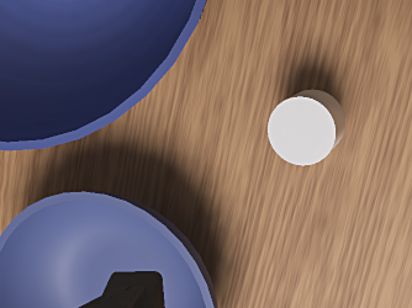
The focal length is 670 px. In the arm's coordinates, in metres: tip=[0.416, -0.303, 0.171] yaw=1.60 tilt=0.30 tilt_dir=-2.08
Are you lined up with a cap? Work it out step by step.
Cap: at (306, 127)
Where the gripper would land: (400, 170)
Error right in the picture ≈ -0.029 m
Error up in the picture ≈ 0.018 m
Picture right, in the arm's axes = (cos(yaw), sin(yaw)) = (cos(1.60), sin(1.60)) = (-0.029, 1.000)
Picture up, in the arm's axes = (-sin(yaw), cos(yaw)) = (-1.000, -0.029)
Move = error right × picture right + error up × picture up = -0.029 × (-0.029, 1.000) + 0.018 × (-1.000, -0.029) = (-0.017, -0.030) m
New position = tip + move = (0.416, -0.303) + (-0.017, -0.030) = (0.399, -0.333) m
Length of the move = √((-0.017)² + (-0.030)²) = 0.034 m
Lined up (within 0.02 m)? 0.034 ≥ 0.02, so no
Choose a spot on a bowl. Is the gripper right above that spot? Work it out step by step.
Bowl: at (78, 265)
Where the gripper would land: (400, 170)
Error right in the picture ≈ -0.128 m
Error up in the picture ≈ -0.046 m
Picture right, in the arm's axes = (cos(yaw), sin(yaw)) = (cos(1.60), sin(1.60)) = (-0.029, 1.000)
Picture up, in the arm's axes = (-sin(yaw), cos(yaw)) = (-1.000, -0.029)
Move = error right × picture right + error up × picture up = -0.128 × (-0.029, 1.000) + (-0.046) × (-1.000, -0.029) = (0.050, -0.127) m
New position = tip + move = (0.416, -0.303) + (0.050, -0.127) = (0.466, -0.430) m
Length of the move = √(0.050² + (-0.127)²) = 0.136 m
Lined up (within 0.02 m)? 0.136 ≥ 0.02, so no
